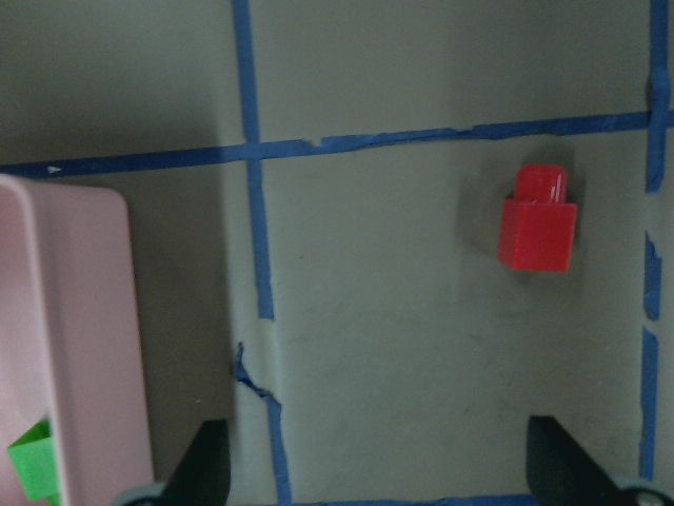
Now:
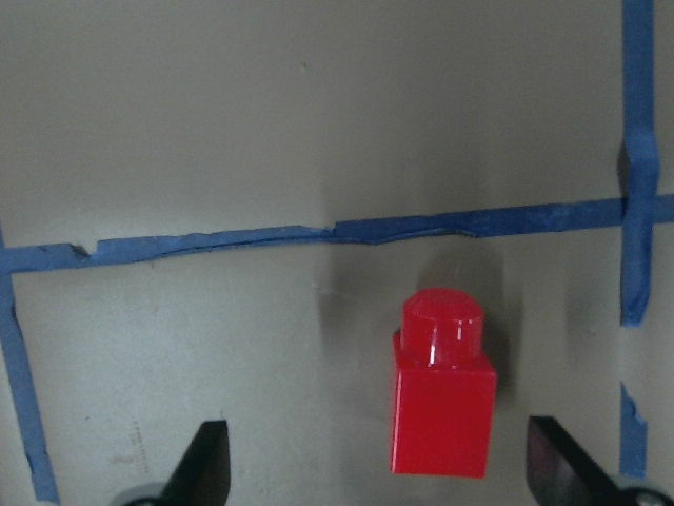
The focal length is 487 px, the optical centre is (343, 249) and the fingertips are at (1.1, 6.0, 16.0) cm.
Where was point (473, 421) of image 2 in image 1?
[562, 235]
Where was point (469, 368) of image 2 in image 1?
[560, 202]
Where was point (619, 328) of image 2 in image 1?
[645, 195]
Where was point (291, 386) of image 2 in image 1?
[436, 233]
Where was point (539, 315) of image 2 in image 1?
[596, 187]
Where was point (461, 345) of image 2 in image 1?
[555, 190]
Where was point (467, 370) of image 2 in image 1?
[559, 203]
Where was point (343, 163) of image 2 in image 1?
[479, 89]
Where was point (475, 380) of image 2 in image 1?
[564, 209]
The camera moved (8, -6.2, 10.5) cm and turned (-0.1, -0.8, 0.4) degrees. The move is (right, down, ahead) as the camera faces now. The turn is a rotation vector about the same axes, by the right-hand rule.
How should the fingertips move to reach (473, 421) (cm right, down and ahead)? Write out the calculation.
In image 1: (562, 235)
Lens distortion: small
With the camera's turn undone = (562, 235) rotated by (0.1, 0.8, -0.4) degrees = (570, 232)
Parallax in y = 232 − 421 = -189 px
Pixels from centre = 232 − 249 = -17 px
Depth = (focal length × move down − pixels from centre × move ahead) / parallax = (487 × (-6.2) − (-17) × 10.5) / (-189) = (-3019.4 − (-178.5)) / (-189) = -2840.9 / (-189) = 15.0 cm
Right of the camera = (x − centre x) × depth / focal length = (473 − 343) × 15.0 / 487 = 4.0 cm
Down from the camera = (y − centre y) × depth / focal length = (421 − 249) × 15.0 / 487 = 5.3 cm
From the fingertips = (right, down, depth) − fingertips = (4.0, 5.3, 15.0) − (1.1, 6.0, 16.0) = (2.9, -0.7, -1.0) cm
Between the fingers? maybe
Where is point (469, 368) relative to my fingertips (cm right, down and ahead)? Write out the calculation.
In image 1: (560, 202)
Lens distortion: small
With the camera's turn undone = (560, 202) rotated by (0.1, 0.8, -0.4) degrees = (568, 199)
Parallax in y = 199 − 368 = -169 px
Pixels from centre = 199 − 249 = -50 px
Depth = (focal length × move down − pixels from centre × move ahead) / parallax = (487 × (-6.2) − (-50) × 10.5) / (-169) = (-3019.4 − (-525)) / (-169) = -2494.4 / (-169) = 14.8 cm
Right of the camera = (x − centre x) × depth / focal length = (469 − 343) × 14.8 / 487 = 3.8 cm
Down from the camera = (y − centre y) × depth / focal length = (368 − 249) × 14.8 / 487 = 3.6 cm
From the fingertips = (right, down, depth) − fingertips = (3.8, 3.6, 14.8) − (1.1, 6.0, 16.0) = (2.7, -2.4, -1.2) cm
Between the fingers? no
